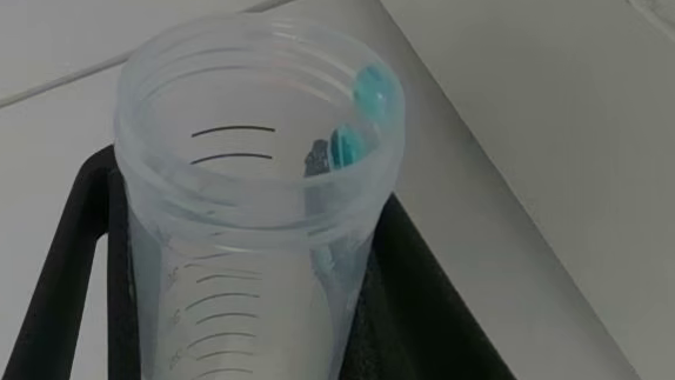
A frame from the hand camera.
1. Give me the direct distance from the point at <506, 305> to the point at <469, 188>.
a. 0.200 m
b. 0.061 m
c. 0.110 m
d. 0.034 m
b
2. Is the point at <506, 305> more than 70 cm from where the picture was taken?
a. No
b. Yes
a
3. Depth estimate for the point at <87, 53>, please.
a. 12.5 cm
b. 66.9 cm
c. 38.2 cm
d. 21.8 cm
c
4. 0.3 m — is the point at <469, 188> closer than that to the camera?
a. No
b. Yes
a
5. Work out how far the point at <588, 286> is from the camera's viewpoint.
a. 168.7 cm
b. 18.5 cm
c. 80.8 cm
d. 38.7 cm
d
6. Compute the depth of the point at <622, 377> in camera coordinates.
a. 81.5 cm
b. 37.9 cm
b
